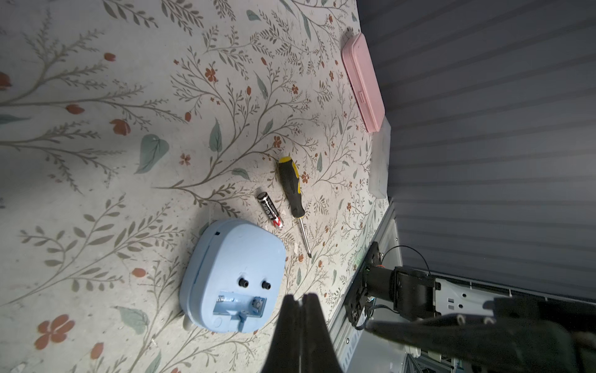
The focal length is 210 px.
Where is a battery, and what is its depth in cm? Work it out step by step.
Position in the image: (264, 198)
Opposite edges: (260, 193), (281, 227)
Size in pixels = √((281 − 260)² + (227 − 193)²) = 40 px
True size ≈ 5.0 cm
Distance from the camera = focal length × true size / size in pixels = 210 × 5.0 / 40 = 26.2 cm
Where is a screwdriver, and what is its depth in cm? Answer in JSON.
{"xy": [288, 170], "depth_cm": 26.4}
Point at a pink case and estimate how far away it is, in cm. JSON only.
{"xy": [354, 52], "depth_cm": 42.0}
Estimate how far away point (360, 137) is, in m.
0.495
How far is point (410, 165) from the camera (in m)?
0.628
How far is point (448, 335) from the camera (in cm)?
9.6
